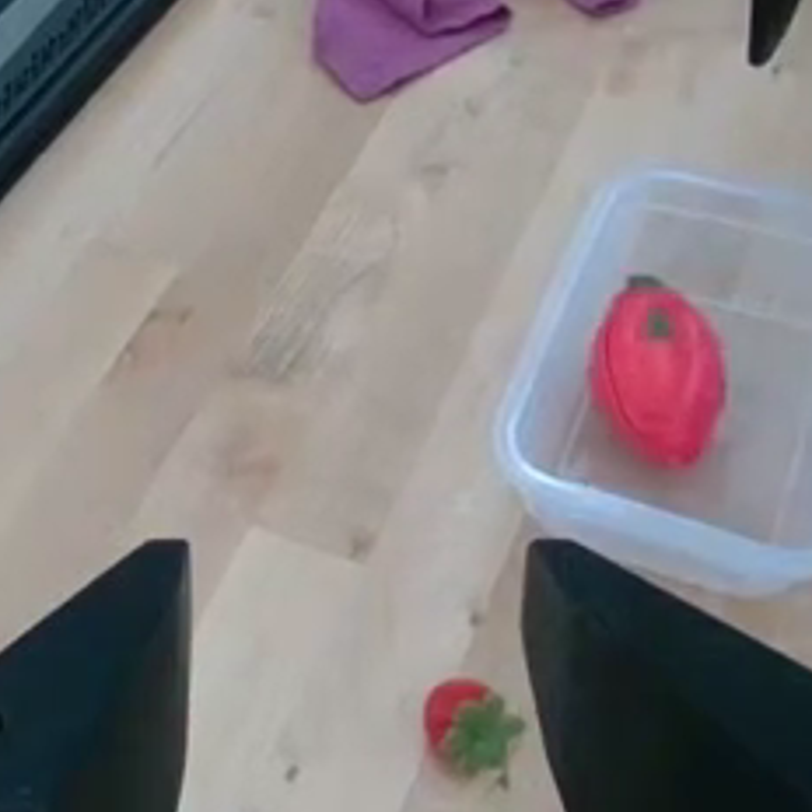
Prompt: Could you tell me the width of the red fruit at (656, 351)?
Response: 2.1 inches

